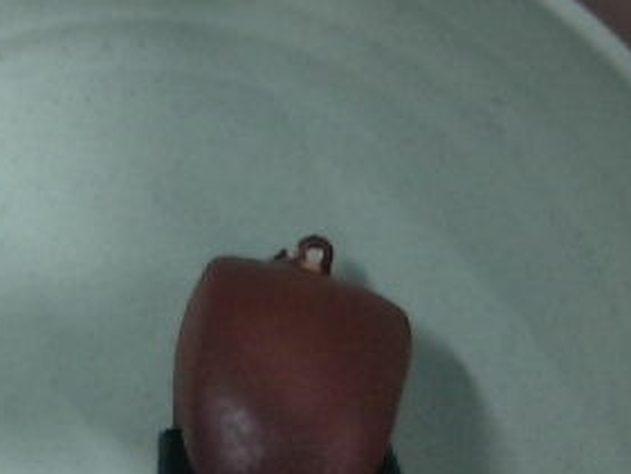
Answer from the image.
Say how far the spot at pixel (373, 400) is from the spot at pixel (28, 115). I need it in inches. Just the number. 2.8
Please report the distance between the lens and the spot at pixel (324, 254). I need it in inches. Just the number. 6.5
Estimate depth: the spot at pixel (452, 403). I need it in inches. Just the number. 6.9
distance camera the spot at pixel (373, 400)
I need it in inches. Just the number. 5.7
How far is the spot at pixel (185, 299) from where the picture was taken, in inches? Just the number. 6.7
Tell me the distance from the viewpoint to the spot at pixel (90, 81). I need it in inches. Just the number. 6.5
